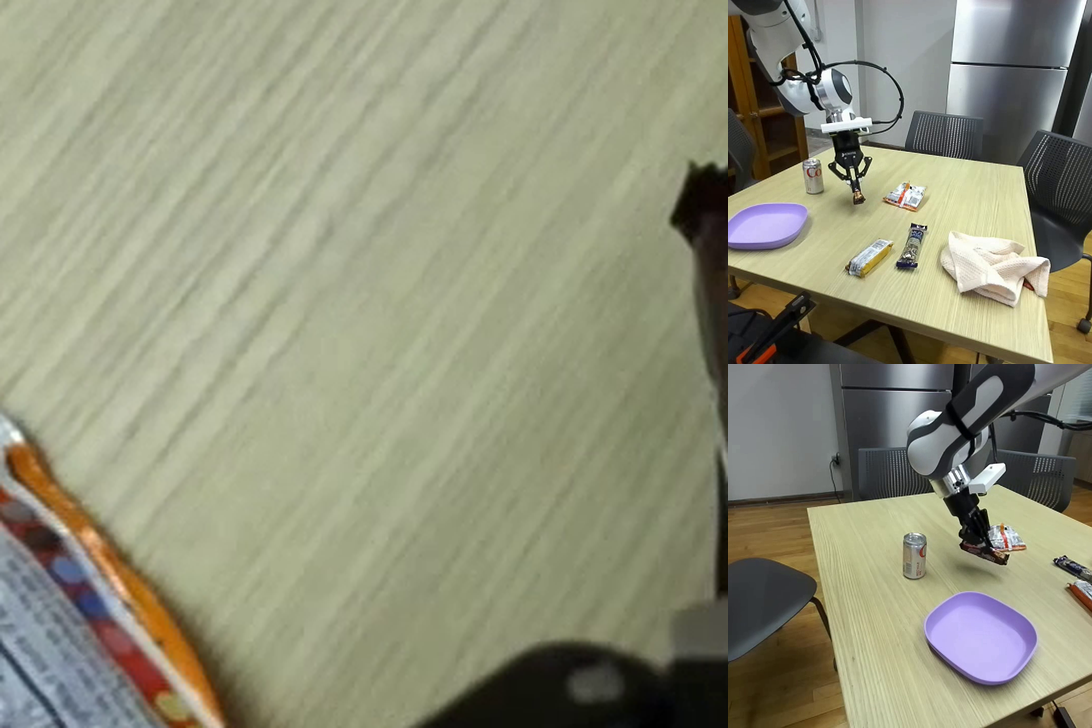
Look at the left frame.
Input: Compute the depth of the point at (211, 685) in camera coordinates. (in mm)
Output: Its depth is about 235 millimeters.
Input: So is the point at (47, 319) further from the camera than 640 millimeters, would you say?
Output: no
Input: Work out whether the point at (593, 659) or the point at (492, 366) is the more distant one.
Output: My answer is the point at (492, 366).
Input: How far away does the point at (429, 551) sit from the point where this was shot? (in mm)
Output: The point at (429, 551) sits about 235 millimeters away.
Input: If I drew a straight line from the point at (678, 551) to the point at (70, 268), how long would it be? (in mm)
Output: roughly 108 millimeters
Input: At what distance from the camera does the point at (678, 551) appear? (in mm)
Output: I'd say 227 millimeters.
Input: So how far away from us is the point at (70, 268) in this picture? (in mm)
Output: About 261 millimeters from the camera.
